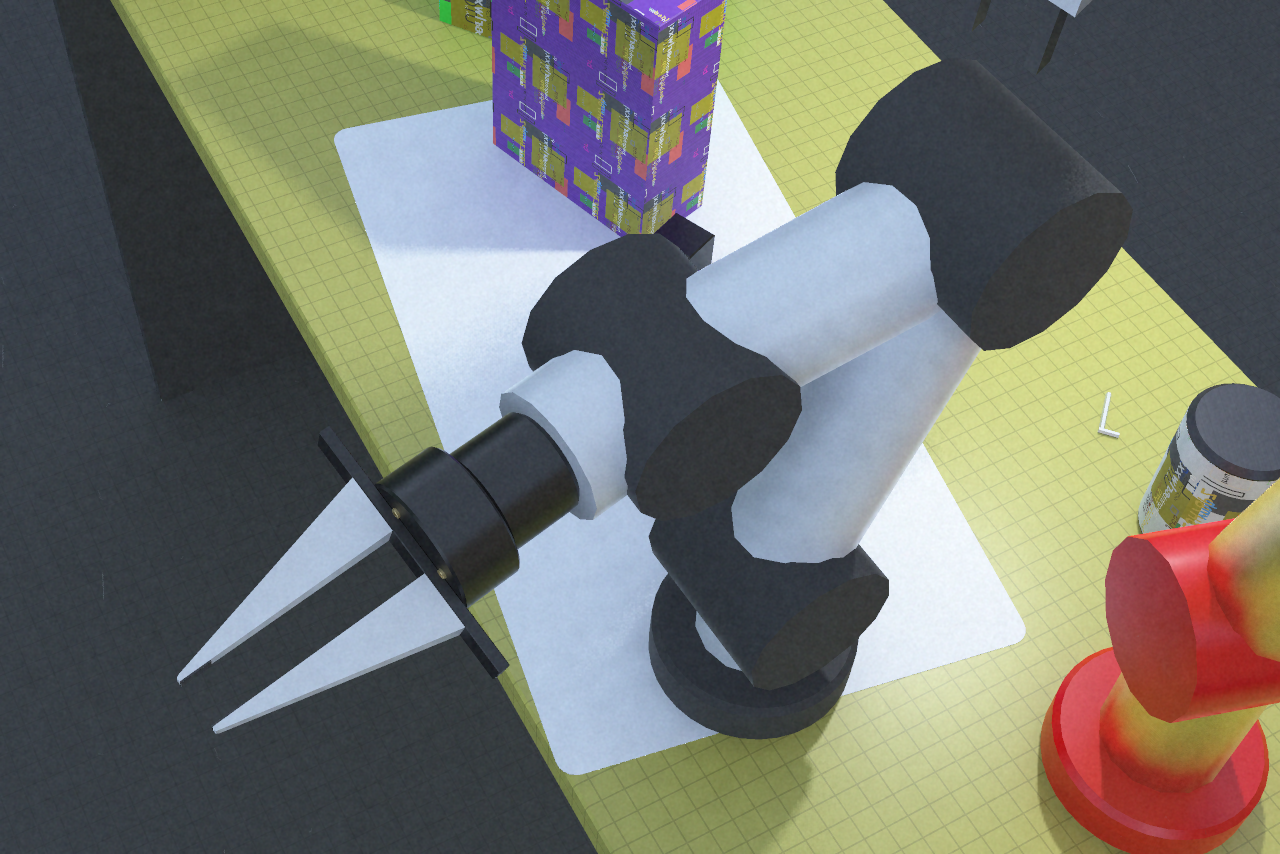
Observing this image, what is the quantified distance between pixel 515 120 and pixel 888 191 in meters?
0.529

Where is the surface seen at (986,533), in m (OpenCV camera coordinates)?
(0.224, 0.069, 1.102)

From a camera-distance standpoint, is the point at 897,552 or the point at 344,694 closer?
the point at 897,552

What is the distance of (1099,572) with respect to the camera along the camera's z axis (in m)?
1.089

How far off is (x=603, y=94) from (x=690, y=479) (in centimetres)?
43.9

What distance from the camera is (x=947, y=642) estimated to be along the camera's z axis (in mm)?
1050

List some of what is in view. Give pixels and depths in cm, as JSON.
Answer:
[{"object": "hex key", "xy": [1104, 418], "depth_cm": 116.2}]

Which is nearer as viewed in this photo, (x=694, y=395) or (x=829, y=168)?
(x=694, y=395)

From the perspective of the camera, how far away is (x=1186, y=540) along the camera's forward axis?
2.788ft

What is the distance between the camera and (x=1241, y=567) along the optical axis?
2.614 ft

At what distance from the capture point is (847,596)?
0.922 meters

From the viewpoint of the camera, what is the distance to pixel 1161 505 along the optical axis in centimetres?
107.3

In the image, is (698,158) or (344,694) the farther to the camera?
(344,694)

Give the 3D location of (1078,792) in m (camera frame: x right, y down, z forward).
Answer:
(0.248, 0.206, 0.963)

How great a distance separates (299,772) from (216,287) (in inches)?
23.13

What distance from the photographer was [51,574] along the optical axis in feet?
6.447

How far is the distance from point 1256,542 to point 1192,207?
1779 millimetres

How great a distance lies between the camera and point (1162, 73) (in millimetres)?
2622
